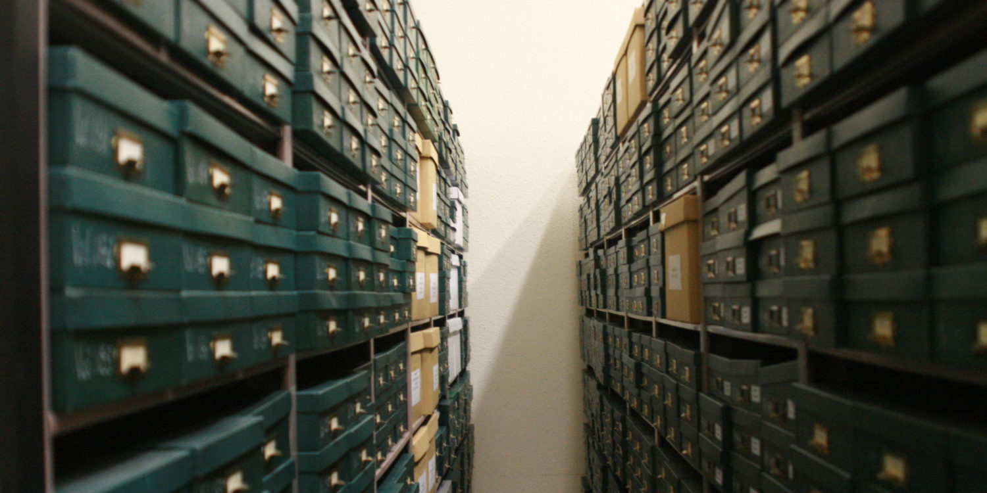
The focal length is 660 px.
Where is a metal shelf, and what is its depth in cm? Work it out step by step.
Location: (153, 398)
Opposite edges: (50, 428), (287, 363)
Size in pixels = √((287 - 50)² + (428 - 363)²) = 246 px
Actual size ≈ 33.8 cm
Depth = focal length · actual size / size in pixels = 660 · 33.8 / 246 = 90.7 cm
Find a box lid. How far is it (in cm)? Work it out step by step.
Location: (108, 88)
Opposite edges: (49, 55), (177, 129)
Size in pixels = √((177 - 49)² + (129 - 55)²) = 148 px
Actual size ≈ 19.2 cm
Depth = focal length · actual size / size in pixels = 660 · 19.2 / 148 = 85.6 cm
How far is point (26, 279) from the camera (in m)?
0.812
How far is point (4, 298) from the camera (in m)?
0.824
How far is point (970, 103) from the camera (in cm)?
93.4
